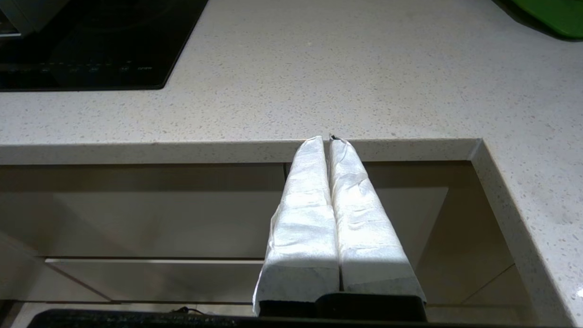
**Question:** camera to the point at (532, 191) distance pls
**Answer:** Its depth is about 27.5cm.

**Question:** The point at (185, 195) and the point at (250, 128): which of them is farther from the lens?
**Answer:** The point at (185, 195), it's more distant.

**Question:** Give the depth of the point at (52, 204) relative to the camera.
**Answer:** 41.8cm, roughly.

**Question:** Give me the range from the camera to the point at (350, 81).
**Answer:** 38.7cm.

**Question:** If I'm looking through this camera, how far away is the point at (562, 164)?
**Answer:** It's 29.4cm away.

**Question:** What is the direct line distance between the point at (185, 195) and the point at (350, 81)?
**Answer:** I'd say 25.9cm.

